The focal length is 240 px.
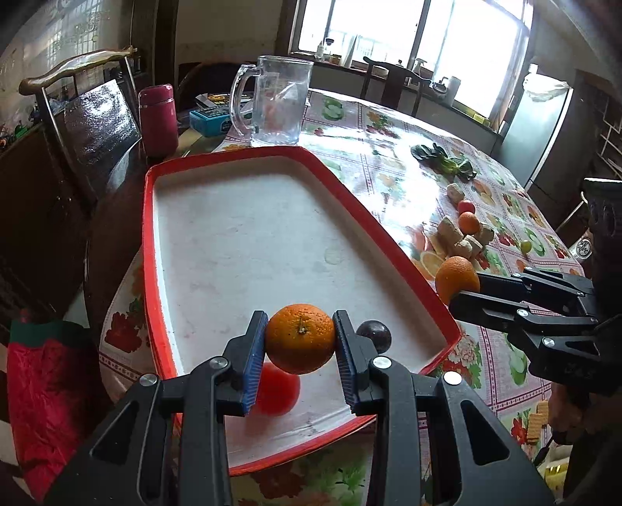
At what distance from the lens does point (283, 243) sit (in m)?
0.23

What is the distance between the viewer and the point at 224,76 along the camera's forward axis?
128.4 centimetres

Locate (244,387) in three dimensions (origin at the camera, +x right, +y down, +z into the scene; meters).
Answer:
(-0.018, 0.045, 0.071)

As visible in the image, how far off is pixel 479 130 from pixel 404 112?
27.02 inches

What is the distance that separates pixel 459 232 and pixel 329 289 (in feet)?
0.64

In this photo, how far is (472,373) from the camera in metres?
0.16

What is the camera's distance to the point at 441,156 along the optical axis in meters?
0.42

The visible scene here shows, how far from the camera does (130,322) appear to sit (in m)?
0.15

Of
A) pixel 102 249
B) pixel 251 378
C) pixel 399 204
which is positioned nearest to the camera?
pixel 251 378

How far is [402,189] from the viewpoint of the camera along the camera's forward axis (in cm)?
34.0

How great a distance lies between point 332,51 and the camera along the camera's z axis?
3.924 feet

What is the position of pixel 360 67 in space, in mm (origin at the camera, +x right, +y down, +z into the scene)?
(427, -1306, 1246)

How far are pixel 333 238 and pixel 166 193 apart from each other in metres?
0.20

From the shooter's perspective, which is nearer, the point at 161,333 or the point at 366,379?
the point at 366,379

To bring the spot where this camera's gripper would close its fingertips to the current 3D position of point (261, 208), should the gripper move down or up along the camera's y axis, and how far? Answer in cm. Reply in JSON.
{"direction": "up", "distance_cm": 8.5}

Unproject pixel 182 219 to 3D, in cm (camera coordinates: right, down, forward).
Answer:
(-12.0, -3.7, 22.3)

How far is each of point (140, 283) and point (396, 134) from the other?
55.7 centimetres

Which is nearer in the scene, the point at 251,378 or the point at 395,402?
the point at 395,402

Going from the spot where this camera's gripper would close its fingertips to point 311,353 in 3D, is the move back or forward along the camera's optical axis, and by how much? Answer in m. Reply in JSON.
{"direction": "back", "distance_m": 0.033}

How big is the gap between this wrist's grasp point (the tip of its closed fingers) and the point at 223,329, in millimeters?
65

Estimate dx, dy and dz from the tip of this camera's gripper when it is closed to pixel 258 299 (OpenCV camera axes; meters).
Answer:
(-0.031, -0.001, 0.053)

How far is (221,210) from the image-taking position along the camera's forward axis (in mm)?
239

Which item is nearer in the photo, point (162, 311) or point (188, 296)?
point (162, 311)

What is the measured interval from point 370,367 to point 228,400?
5.0 centimetres

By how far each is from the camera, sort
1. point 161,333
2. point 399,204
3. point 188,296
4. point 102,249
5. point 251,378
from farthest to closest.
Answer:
1. point 399,204
2. point 102,249
3. point 188,296
4. point 161,333
5. point 251,378

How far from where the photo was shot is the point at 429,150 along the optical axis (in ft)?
1.50

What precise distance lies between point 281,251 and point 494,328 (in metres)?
0.18
